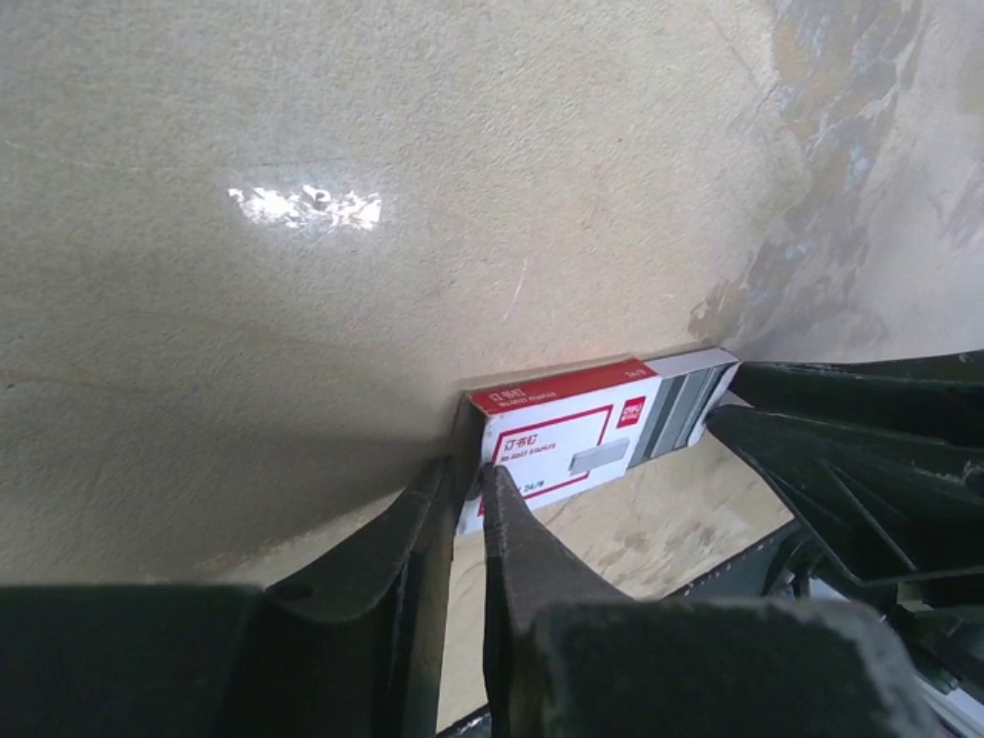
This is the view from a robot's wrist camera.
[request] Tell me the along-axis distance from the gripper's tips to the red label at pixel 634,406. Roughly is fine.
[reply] It's 3cm.
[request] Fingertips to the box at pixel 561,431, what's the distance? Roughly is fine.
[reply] I'd put it at 3cm.
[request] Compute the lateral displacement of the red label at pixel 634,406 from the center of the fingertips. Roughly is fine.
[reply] Approximately 5cm right.
